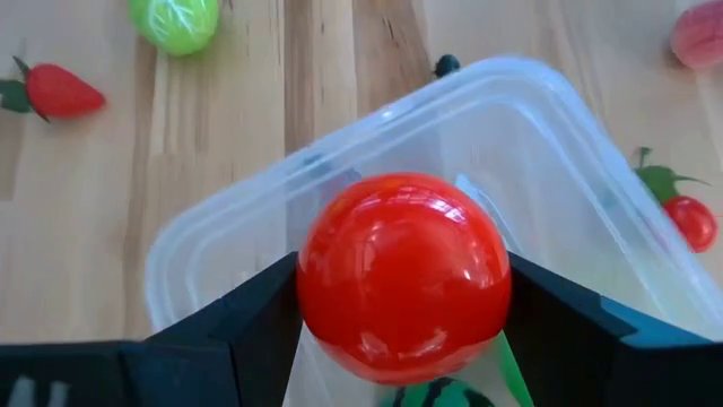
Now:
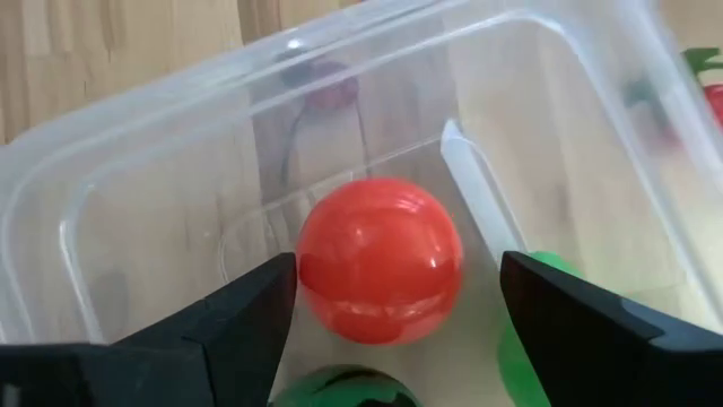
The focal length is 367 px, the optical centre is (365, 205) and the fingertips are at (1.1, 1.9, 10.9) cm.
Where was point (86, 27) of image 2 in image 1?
[185, 137]
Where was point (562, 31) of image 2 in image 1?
[524, 110]
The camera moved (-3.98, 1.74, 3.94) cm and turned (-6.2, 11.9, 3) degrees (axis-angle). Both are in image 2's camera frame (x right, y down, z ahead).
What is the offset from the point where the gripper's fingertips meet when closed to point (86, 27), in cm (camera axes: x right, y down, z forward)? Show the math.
In image 1: (185, 137)
Lens distortion: small
With the camera's turn undone = (185, 137) rotated by (6.2, -11.9, -3) degrees = (66, 95)
Parallax in y = 95 - 27 = 68 px
Pixels from centre = 95 - 205 = -110 px
Depth = (focal length × move down - pixels from centre × move ahead) / parallax = (367 × 1.74 - (-110) × 3.94) / 68 = (638.58 - (-433.4)) / 68 = 1071.98 / 68 = 15.8 cm
Right of the camera ≈ -12.2 cm
Down from the camera ≈ -7.7 cm
Offset = (right, down, depth) - fingertips = (-12.2, -7.7, 15.8) - (1.1, 1.9, 10.9) = (-13.3, -9.6, 4.9) cm
Would the fingertips close on that exact spot? no
